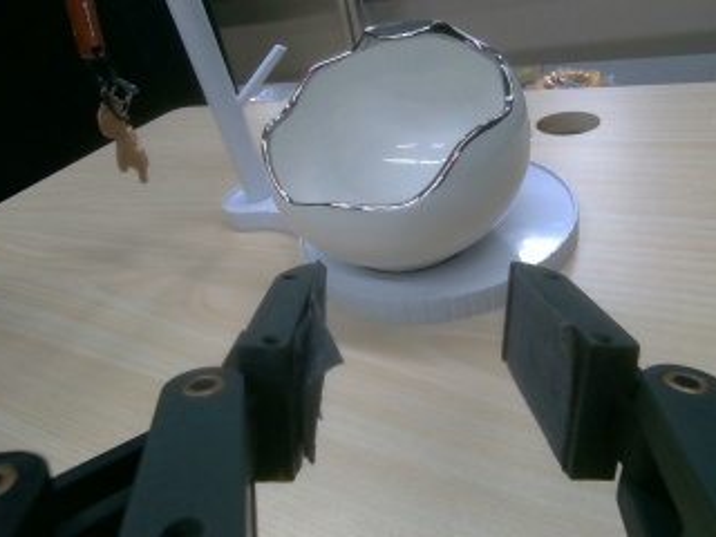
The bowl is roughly 12.3 cm across.
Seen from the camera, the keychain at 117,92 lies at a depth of 30.7 cm.
